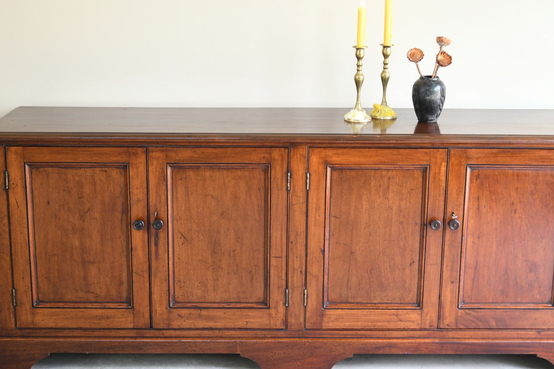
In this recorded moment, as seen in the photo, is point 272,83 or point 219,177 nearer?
point 219,177

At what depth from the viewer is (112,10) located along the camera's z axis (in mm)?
2863

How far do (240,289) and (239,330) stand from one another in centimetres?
16

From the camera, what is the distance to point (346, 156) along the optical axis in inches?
94.8

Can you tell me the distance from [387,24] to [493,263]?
0.96 m

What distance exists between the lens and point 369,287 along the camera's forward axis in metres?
2.52

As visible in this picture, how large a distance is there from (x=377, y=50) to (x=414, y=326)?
3.74 ft

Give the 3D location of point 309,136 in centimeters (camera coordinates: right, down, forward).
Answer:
(11, -17, 238)

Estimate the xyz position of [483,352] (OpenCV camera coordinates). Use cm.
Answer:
(76, 62, 255)

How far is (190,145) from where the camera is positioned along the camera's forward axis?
94.6 inches

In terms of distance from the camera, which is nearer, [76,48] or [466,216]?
[466,216]

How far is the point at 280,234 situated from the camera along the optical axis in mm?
2488

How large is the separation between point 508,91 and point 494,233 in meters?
0.75

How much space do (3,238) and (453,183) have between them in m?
1.60

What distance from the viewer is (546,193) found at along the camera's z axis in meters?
2.43

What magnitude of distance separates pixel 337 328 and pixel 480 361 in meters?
0.60

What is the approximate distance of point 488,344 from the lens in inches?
100

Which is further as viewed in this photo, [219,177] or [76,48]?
[76,48]

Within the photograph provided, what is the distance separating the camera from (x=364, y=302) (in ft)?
8.32

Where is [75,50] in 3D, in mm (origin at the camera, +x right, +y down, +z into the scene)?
(-832, -557, 2906)

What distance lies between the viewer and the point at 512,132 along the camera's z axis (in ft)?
7.91
